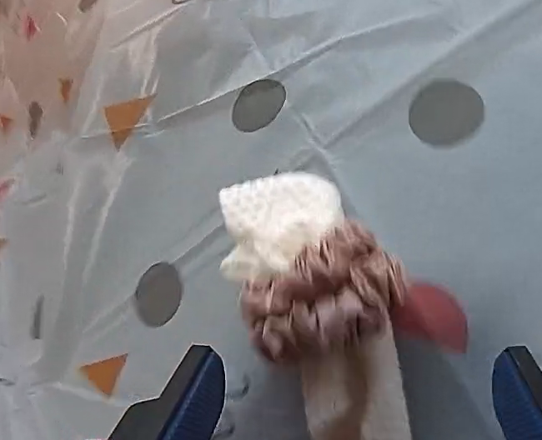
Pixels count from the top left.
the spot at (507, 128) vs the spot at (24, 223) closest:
the spot at (507, 128)
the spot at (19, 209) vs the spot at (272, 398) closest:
the spot at (272, 398)
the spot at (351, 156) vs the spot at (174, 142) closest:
the spot at (351, 156)
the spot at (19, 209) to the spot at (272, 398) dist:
24.7 cm
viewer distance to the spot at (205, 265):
23.0 cm
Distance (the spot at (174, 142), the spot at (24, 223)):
14.1 cm
